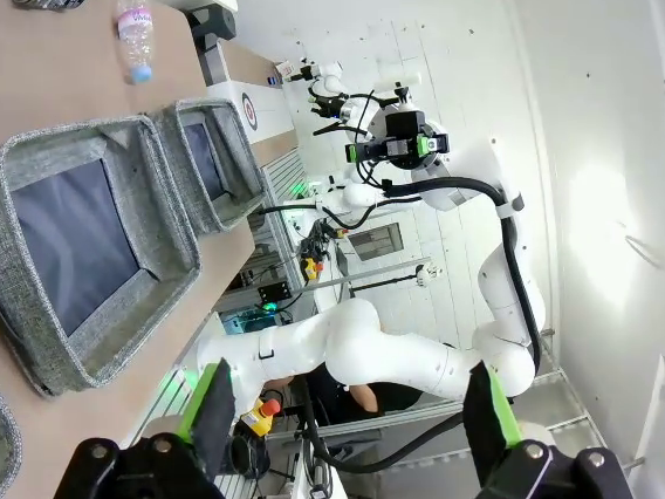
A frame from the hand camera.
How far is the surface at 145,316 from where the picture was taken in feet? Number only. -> 1.5
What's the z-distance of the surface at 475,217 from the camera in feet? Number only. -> 11.6
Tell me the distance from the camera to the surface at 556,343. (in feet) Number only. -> 12.6
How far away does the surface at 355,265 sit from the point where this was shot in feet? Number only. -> 10.6
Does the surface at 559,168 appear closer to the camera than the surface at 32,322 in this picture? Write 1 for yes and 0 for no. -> 0
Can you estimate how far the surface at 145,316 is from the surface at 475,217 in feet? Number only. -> 11.2
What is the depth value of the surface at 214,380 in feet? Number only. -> 0.4
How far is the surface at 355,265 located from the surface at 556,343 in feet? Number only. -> 7.6
